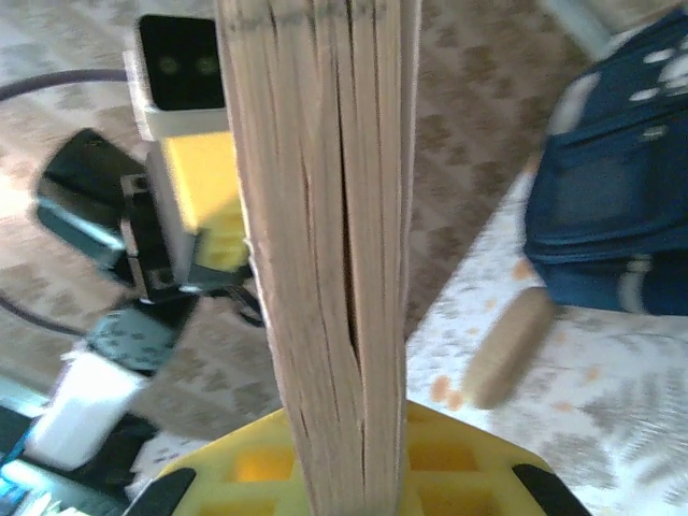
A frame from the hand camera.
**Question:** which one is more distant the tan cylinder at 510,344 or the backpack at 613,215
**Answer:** The tan cylinder.

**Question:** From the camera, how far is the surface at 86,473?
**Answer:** 39 centimeters.

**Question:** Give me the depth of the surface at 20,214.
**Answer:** 61 centimeters.

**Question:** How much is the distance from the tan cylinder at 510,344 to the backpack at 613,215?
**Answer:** 17 centimeters.

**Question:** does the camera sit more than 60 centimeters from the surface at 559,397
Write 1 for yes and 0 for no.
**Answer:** 0

